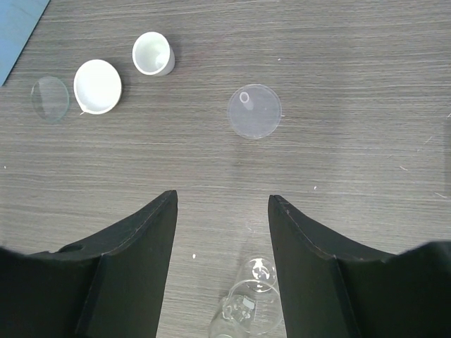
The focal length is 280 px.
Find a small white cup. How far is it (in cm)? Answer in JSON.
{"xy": [153, 58], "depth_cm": 32.0}
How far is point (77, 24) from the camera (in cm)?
35.8
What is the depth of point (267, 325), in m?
0.342
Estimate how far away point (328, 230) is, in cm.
9.5
